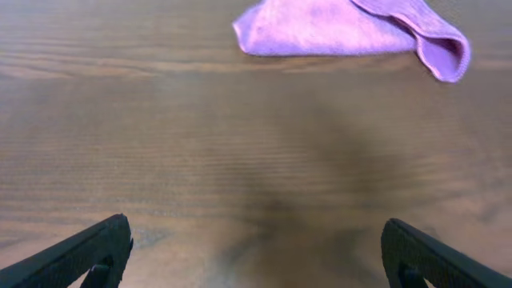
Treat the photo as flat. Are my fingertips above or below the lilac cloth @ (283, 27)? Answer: below
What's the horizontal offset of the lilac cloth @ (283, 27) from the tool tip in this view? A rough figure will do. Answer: right 3 centimetres
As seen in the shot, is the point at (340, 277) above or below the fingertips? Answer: below
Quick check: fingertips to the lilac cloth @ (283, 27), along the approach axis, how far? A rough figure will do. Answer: 26 centimetres
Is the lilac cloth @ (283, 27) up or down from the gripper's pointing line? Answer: up
